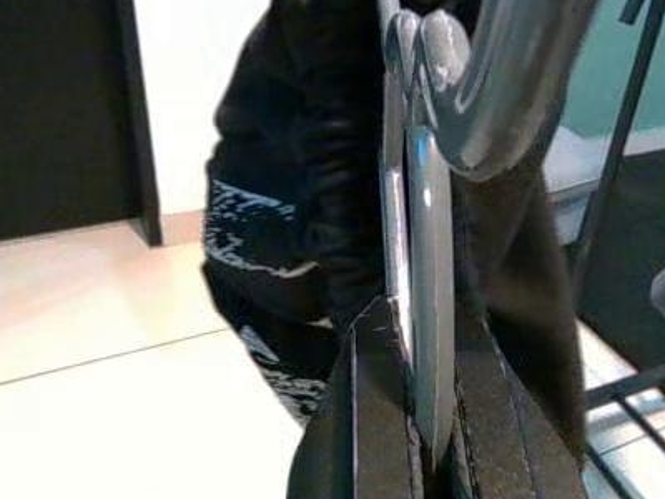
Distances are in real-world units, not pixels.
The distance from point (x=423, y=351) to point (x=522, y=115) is 2.7cm.
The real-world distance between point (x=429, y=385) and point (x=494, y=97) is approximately 3.1cm.
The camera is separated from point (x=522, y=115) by 6.3cm.
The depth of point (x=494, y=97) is 6.2cm.
